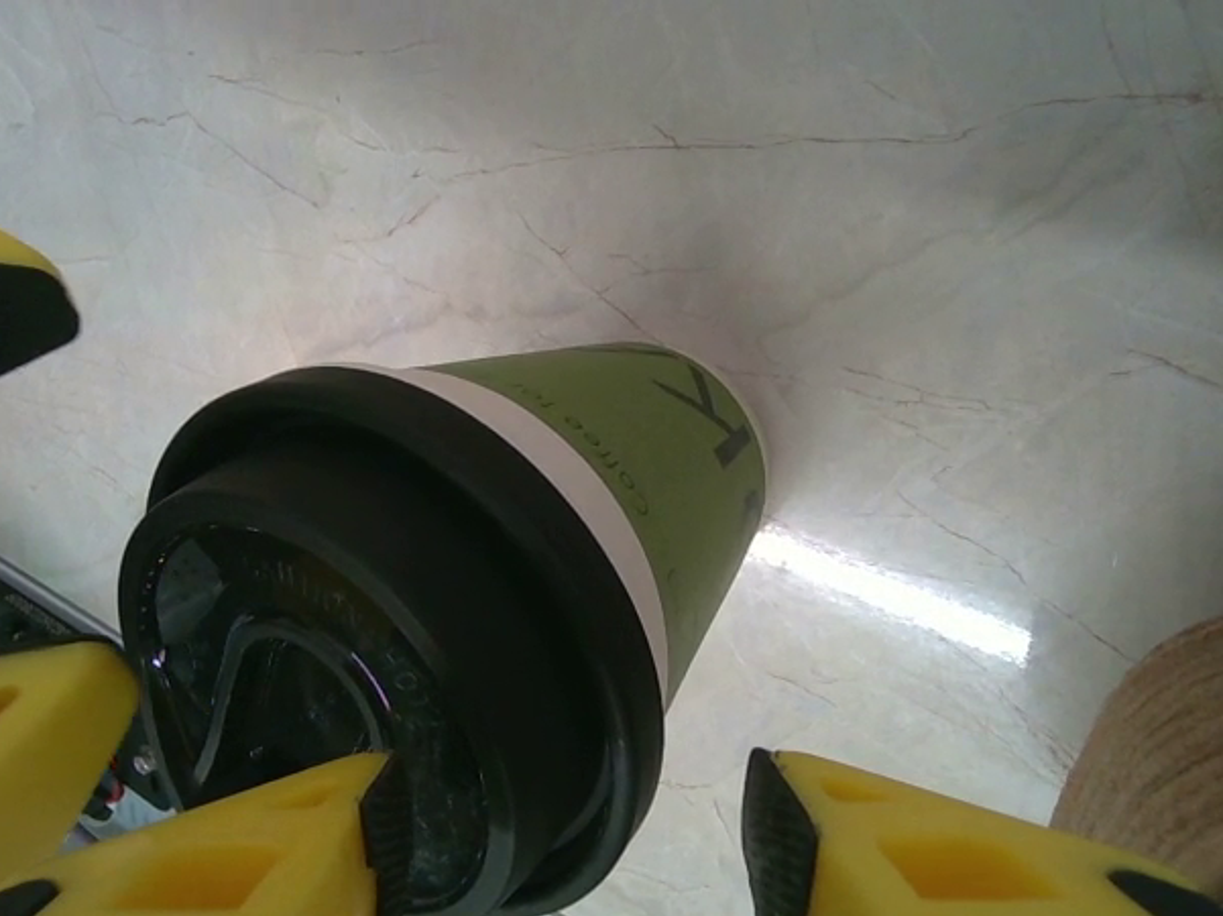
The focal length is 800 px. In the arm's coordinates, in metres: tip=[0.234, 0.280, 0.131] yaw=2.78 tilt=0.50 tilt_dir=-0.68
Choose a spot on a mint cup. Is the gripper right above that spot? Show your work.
Mint cup: at (460, 568)
Spot straight below the gripper: (590, 773)
Error right in the picture ~ -0.015 m
Error up in the picture ~ 0.025 m
Picture right, in the arm's axes = (cos(yaw), sin(yaw)) = (cos(2.78), sin(2.78)) = (-0.935, 0.354)
Picture up, in the arm's axes = (-sin(yaw), cos(yaw)) = (-0.354, -0.935)
Move = error right * picture right + error up * picture up = -0.015 * (-0.935, 0.354) + 0.025 * (-0.354, -0.935) = (0.005, -0.029) m
New position = tip + move = (0.234, 0.280) + (0.005, -0.029) = (0.239, 0.251) m
Distance to move = sqrt(0.005**2 + (-0.029)**2) = 0.029 m
Lined up (within 0.02 m)? 0.029 >= 0.02, so no
